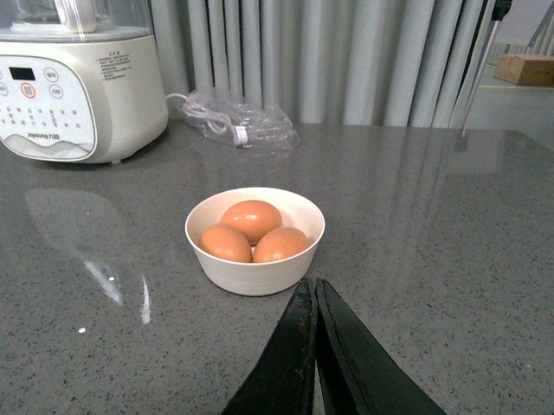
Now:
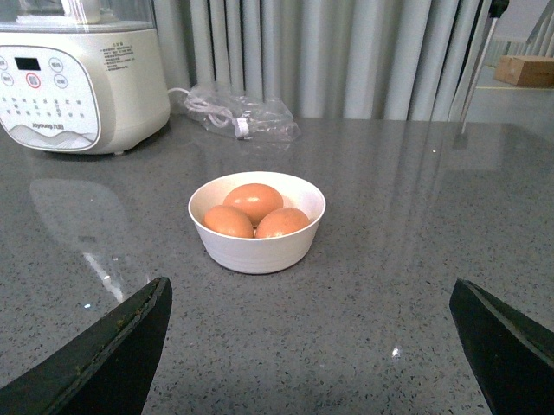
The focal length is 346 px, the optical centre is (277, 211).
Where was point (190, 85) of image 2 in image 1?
[189, 90]
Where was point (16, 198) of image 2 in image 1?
[10, 211]
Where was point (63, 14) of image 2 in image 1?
[59, 22]
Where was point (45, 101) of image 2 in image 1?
[40, 111]
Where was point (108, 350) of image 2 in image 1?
on the gripper
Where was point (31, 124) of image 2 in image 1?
[26, 134]
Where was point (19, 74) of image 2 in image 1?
[14, 84]
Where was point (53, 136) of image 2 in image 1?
[48, 146]
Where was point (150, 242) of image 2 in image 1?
[146, 260]
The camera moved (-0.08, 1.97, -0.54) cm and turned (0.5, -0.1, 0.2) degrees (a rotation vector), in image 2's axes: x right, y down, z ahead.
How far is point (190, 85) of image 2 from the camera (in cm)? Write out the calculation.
Match in image 1: (189, 90)
Lens distortion: small
Without the rotation = (189, 90) rotated by (-0.5, 0.1, -0.2) degrees = (189, 94)
Parallax in y = 94 - 85 = 9 px, too small to triangulate
Estimated depth ≈ 71.6 cm
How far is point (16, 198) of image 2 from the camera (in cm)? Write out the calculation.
Match in image 1: (10, 211)
Lens distortion: small
Without the rotation = (10, 211) rotated by (-0.5, 0.1, -0.2) degrees = (11, 215)
Parallax in y = 215 - 198 = 17 px
Pixels from centre = 215 - 211 = 4 px
Depth = (focal length × move down - pixels from centre × move ahead) / parallax = (346 × 1.97 - 4 × (-0.54)) / 17 = (681.62 - (-2.16)) / 17 = 683.78 / 17 = 40.2 cm
